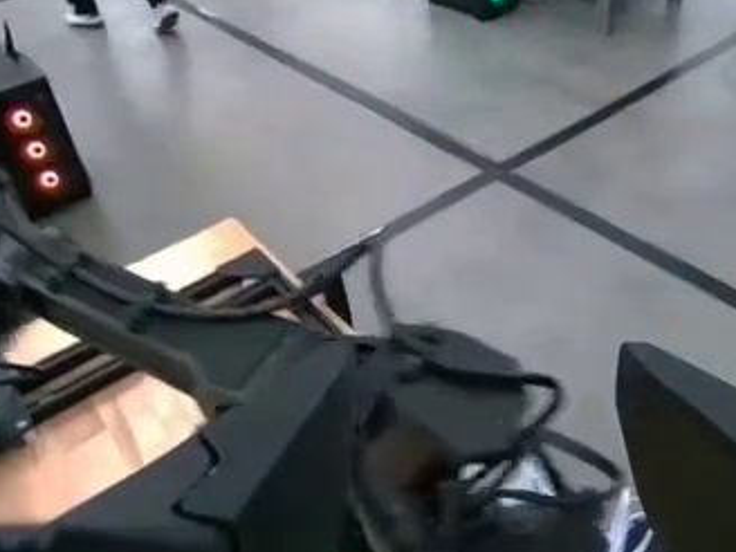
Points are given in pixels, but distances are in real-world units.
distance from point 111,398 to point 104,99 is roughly 9.7 ft
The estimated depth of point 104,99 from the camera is 11.4 ft.
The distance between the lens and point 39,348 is 3.0 ft.
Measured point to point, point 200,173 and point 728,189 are 6.3 ft apart.
